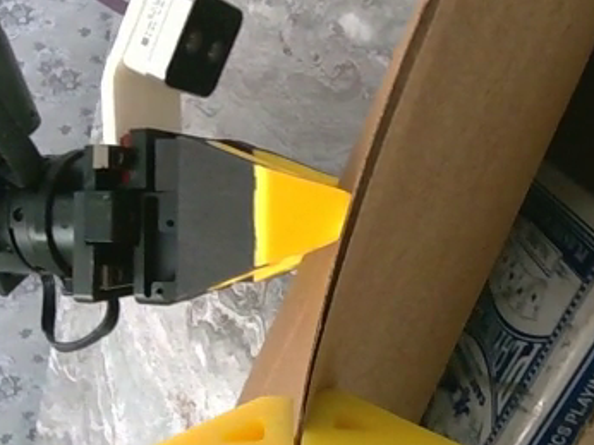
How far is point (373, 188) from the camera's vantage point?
0.262 feet

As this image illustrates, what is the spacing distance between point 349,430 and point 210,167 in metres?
0.168

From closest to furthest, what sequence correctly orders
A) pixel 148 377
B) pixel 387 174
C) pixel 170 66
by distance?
pixel 387 174
pixel 170 66
pixel 148 377

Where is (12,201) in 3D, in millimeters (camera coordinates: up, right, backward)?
(9, -116, -272)

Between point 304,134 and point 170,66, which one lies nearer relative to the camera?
point 170,66

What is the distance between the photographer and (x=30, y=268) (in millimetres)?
282

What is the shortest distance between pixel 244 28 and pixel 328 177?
21.4 centimetres

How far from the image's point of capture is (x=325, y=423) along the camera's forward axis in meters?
0.082

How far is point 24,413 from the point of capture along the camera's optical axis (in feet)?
2.482

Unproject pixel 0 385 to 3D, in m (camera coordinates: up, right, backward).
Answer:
(-0.178, -0.324, -0.738)

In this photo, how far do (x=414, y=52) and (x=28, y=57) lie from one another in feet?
2.433

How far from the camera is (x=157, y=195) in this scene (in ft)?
0.831

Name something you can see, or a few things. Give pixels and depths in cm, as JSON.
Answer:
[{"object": "lid", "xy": [490, 52], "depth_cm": 8.4}]

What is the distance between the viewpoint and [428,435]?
0.261 ft

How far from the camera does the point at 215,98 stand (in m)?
0.471

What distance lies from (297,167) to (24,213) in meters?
0.113

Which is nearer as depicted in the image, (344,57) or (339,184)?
(339,184)

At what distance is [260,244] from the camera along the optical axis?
23.3cm
